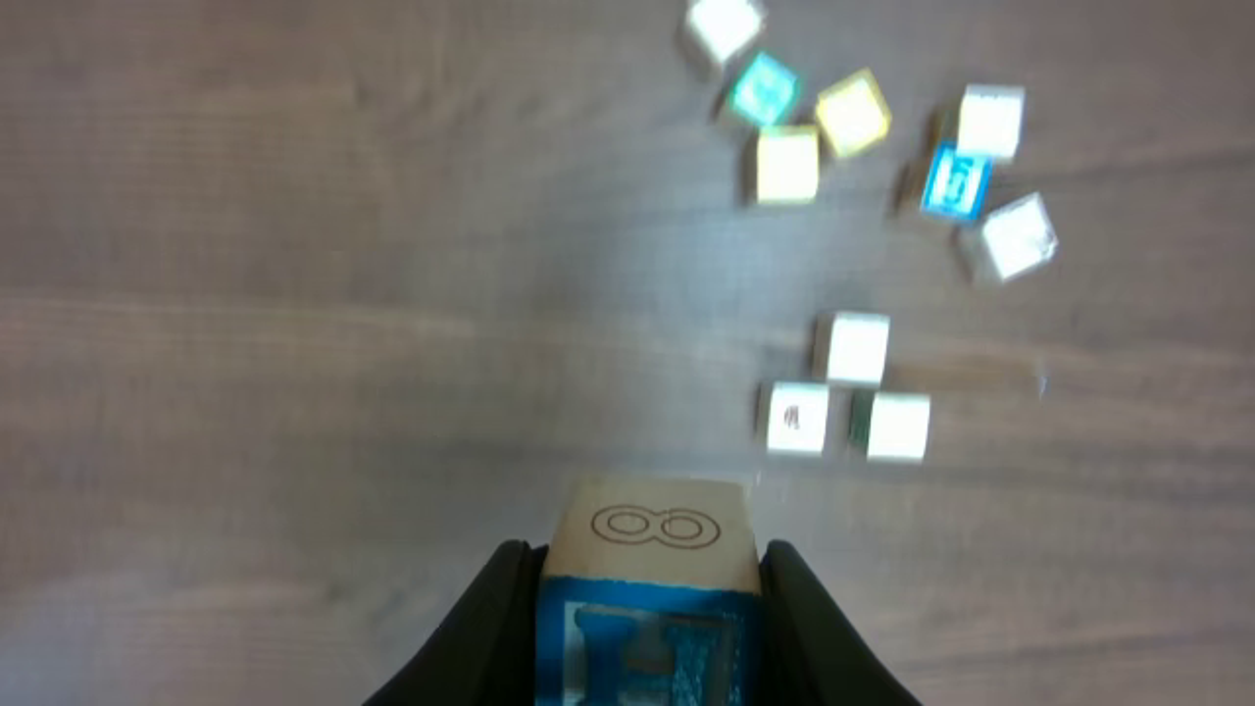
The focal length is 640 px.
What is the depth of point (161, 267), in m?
0.35
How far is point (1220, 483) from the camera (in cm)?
37.0
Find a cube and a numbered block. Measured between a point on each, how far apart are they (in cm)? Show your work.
Cube: at (852, 108), depth ≈ 31.8 cm
Numbered block: at (648, 599), depth ≈ 7.5 cm
Gap in the image plane ≈ 18.7 cm
Depth gap = 31.8 - 7.5 = 24.3 cm
Total distance = √(gap in the image plane² + depth gap²) = √(18.7² + 24.3²) = 30.7 cm
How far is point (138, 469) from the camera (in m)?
0.36
